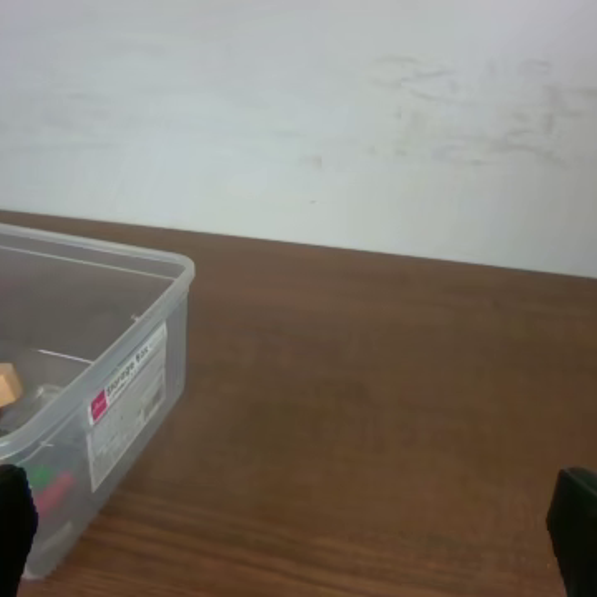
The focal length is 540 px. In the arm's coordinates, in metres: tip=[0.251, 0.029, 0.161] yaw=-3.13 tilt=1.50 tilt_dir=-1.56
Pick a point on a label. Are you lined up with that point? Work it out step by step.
Label: at (123, 407)
Spot straight below the gripper: below the image
Error right in the image ≈ -0.084 m
Error up in the image ≈ 0.158 m
Image right, in the arm's axes = (cos(yaw), sin(yaw)) = (cos(-3.13), sin(-3.13)) = (-1.000, -0.012)
Image up, in the arm's axes = (-sin(yaw), cos(yaw)) = (0.012, -1.000)
Move = error right × image right + error up × image up = -0.084 × (-1.000, -0.012) + 0.158 × (0.012, -1.000) = (0.086, -0.157) m
New position = tip + move = (0.251, 0.029) + (0.086, -0.157) = (0.337, -0.128) m
Distance to move = √(0.086² + (-0.157)²) = 0.179 m
Lined up (within 0.02 m)? 0.179 ≥ 0.02, so no
